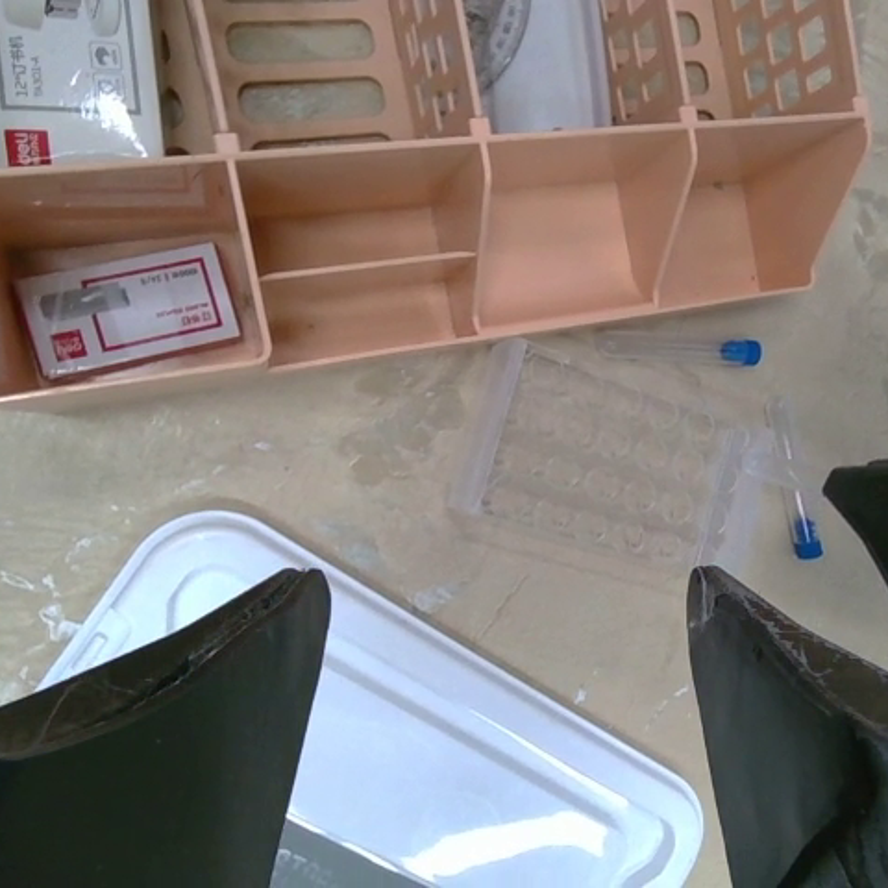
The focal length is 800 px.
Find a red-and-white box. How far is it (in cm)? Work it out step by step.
Location: (134, 309)
Endpoints: (117, 261), (138, 360)
Span in pixels = sqrt((138 - 117)**2 + (360 - 261)**2) = 101 px
True span ~ 3.7 cm
Depth = focal length * true span / span in pixels = 800 * 3.7 / 101 = 29.3 cm
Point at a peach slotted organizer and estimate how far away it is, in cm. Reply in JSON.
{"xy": [411, 230], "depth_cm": 33.2}
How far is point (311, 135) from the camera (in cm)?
32.6
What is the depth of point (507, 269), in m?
0.329
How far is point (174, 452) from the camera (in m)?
0.312
